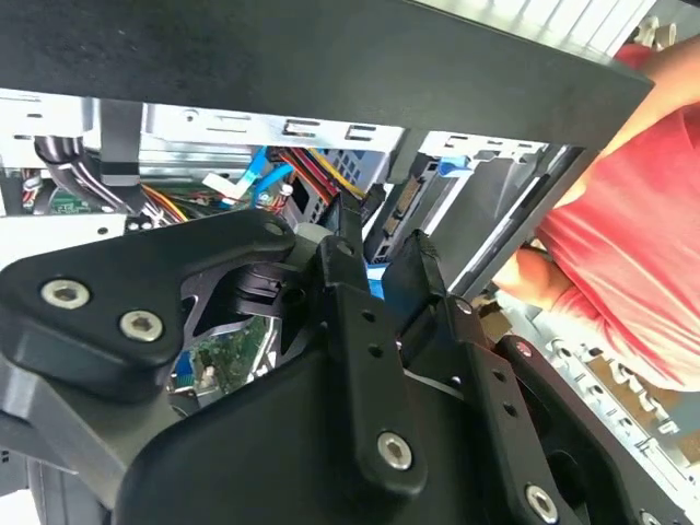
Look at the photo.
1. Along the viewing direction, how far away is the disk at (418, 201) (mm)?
approx. 216 mm
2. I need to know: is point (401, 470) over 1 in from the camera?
yes
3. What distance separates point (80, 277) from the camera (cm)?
approx. 7.0 cm
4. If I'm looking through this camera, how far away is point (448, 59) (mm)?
approx. 131 mm
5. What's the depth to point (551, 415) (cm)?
approx. 10.2 cm
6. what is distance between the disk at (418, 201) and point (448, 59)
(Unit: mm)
approx. 91 mm
